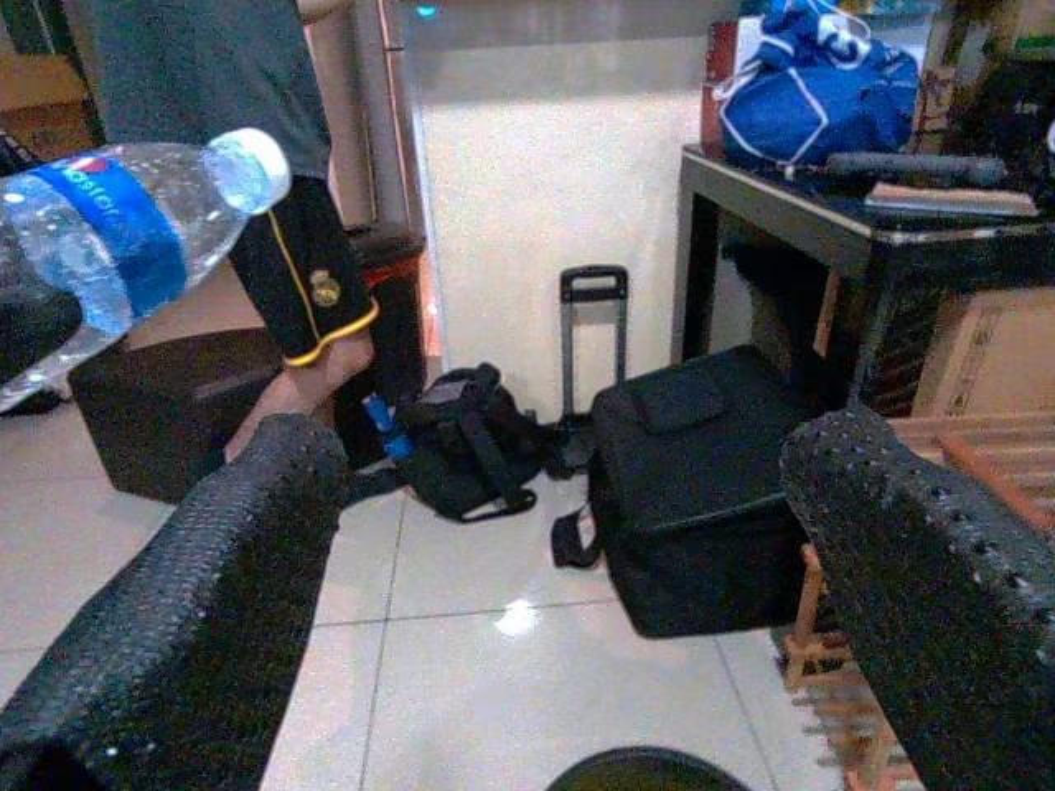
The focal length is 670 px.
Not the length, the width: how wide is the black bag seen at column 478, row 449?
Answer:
Roughly 25.6 centimetres.
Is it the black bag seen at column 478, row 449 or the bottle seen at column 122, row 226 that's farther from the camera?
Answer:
The black bag is more distant.
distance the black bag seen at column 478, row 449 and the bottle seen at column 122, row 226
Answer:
Roughly 104.0 centimetres.
